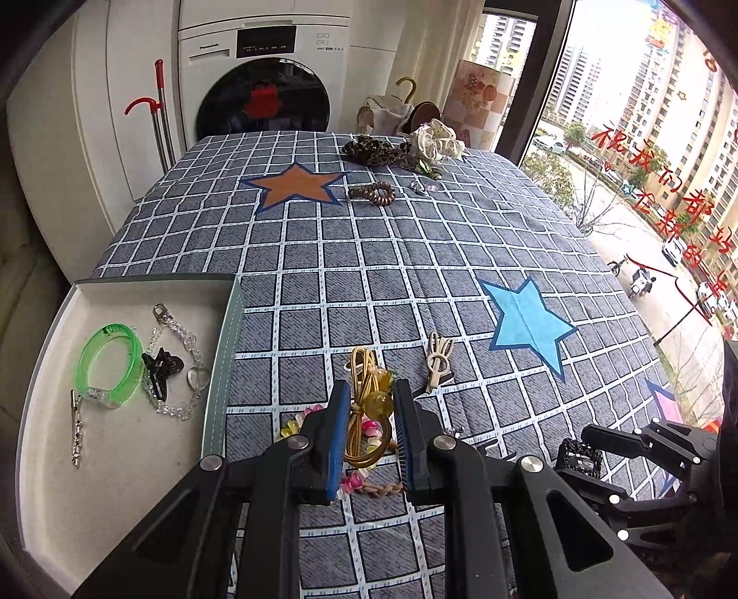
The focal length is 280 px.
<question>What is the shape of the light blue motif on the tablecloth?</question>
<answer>Star</answer>
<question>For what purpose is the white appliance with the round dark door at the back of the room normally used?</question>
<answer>It is normally used for washing or drying laundry.</answer>
<question>The checked worktop @ <369, 257> vs the box @ <220, 368>: is the first one nearer the camera? Reply YES or NO.</question>
<answer>NO</answer>
<question>How far does point <356, 300> lie from the point of view of this shot, in centimetres?</question>
<answer>24.6 centimetres</answer>
<question>Is point <512, 158> less than 200 centimetres out from the lens? Reply YES or NO.</question>
<answer>YES</answer>
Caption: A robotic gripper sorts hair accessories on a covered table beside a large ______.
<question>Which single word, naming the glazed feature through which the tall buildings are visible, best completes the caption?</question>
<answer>Window</answer>
